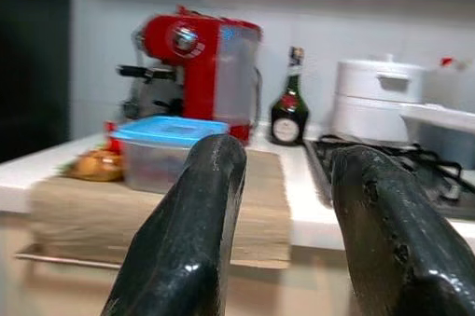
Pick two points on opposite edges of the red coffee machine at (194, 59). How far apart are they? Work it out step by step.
Real size ≈ 28.4 cm
Edges: (138, 35), (255, 86)
Size in pixels = sqrt((255 - 138)^2 + (86 - 35)^2) = 128 px
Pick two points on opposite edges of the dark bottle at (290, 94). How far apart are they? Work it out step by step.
Real size ≈ 23.9 cm
Edges: (288, 145), (292, 48)
Size in pixels = sqrt((292 - 288)^2 + (145 - 48)^2) = 97 px
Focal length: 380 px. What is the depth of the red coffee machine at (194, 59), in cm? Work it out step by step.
Distance = focal length * real size / size in pixels = 380 * 28.4 / 128 = 84.3 cm
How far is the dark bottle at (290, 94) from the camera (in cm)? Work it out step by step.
Distance = focal length * real size / size in pixels = 380 * 23.9 / 97 = 93.6 cm
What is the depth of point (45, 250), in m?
0.481
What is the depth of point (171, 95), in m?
1.016
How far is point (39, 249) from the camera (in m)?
0.482
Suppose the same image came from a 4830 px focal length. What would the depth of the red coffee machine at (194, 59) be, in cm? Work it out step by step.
Distance = focal length * real size / size in pixels = 4830 * 28.4 / 128 = 1071.7 cm
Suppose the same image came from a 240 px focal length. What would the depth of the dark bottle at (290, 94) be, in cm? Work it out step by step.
Distance = focal length * real size / size in pixels = 240 * 23.9 / 97 = 59.1 cm
